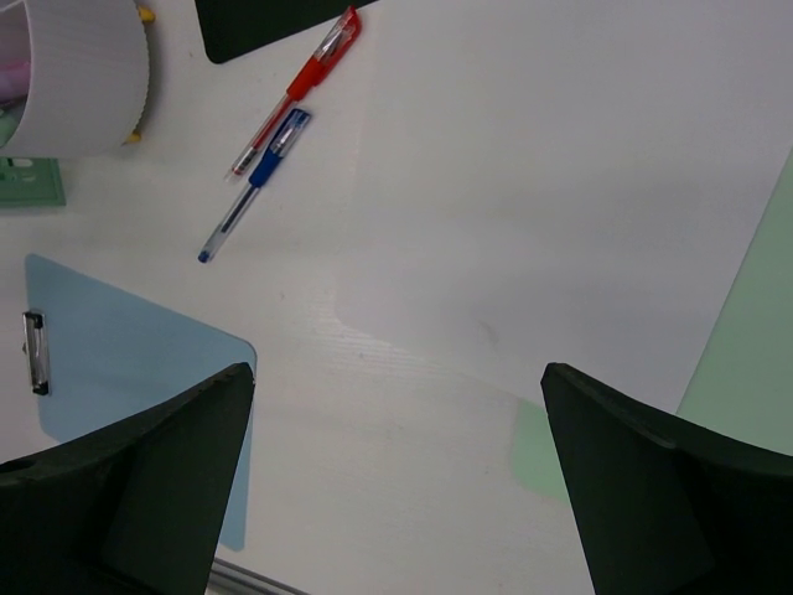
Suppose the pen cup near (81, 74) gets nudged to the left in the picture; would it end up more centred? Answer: no
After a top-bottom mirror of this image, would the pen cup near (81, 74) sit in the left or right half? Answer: left
